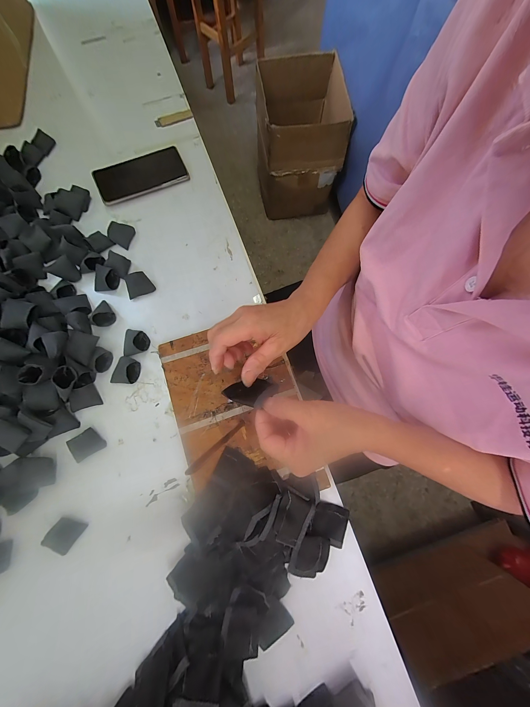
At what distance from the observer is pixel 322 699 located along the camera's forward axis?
28.0cm

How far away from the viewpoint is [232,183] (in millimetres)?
1351

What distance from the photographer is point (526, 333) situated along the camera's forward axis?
143mm

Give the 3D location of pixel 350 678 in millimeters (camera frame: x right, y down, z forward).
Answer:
(104, 393, 287)

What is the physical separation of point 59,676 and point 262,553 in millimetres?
292

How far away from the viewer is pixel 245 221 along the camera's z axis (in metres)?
1.312

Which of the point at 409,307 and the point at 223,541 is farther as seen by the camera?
the point at 223,541

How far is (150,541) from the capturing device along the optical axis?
31.8 centimetres

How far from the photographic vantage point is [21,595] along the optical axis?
30.7 centimetres

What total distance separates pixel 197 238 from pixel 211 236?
0.086 feet

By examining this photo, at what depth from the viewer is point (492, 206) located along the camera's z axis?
146 millimetres

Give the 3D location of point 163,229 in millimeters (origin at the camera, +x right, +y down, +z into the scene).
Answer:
(-184, -225, 429)

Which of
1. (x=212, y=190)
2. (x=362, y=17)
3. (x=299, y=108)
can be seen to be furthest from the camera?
(x=299, y=108)

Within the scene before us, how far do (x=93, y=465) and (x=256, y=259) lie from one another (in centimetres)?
116.2

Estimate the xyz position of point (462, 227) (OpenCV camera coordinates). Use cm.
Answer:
(14.9, -9.5, 17.8)

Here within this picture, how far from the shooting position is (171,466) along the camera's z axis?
34.2 centimetres

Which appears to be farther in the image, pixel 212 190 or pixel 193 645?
pixel 212 190

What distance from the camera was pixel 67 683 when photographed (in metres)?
0.291

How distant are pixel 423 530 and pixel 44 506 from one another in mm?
1308

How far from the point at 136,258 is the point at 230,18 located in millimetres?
1757

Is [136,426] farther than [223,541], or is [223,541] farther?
[136,426]

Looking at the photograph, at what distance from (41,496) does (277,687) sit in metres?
0.386

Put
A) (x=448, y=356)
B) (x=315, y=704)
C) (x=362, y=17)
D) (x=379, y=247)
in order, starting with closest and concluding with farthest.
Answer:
(x=448, y=356) → (x=379, y=247) → (x=315, y=704) → (x=362, y=17)
